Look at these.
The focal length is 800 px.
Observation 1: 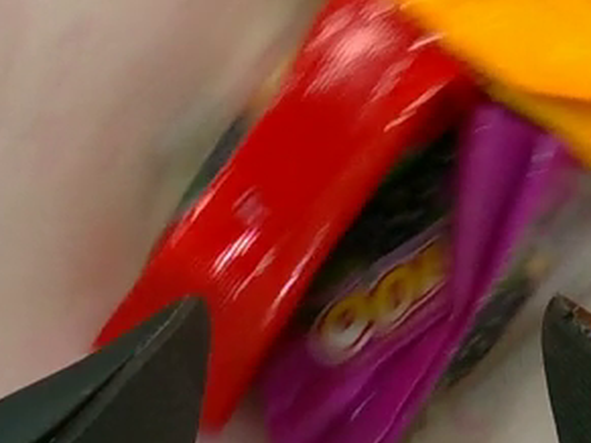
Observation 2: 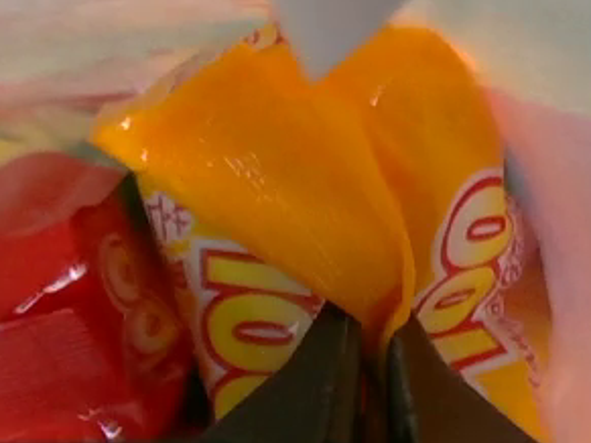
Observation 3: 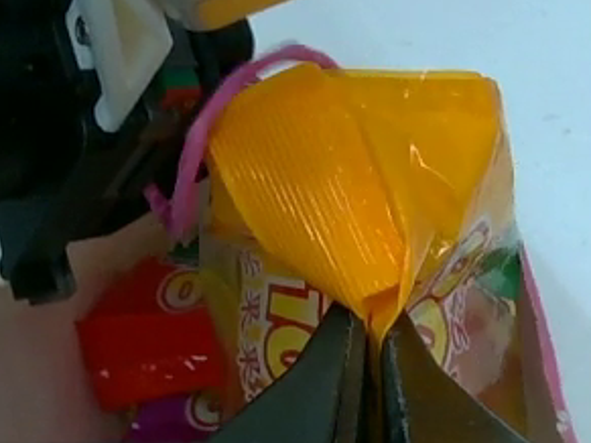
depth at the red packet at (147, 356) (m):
0.289
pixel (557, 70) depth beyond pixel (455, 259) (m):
0.455
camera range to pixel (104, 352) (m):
0.290
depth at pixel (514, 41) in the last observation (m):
0.615
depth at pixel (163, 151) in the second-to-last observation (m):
0.128
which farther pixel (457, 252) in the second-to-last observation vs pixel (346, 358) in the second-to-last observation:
pixel (457, 252) in the second-to-last observation
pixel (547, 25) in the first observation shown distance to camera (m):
0.203
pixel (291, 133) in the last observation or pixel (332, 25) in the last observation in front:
pixel (291, 133) in the last observation
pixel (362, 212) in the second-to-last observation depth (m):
0.132
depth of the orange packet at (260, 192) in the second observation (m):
0.130
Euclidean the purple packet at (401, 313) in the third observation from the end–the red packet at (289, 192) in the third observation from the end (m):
0.053
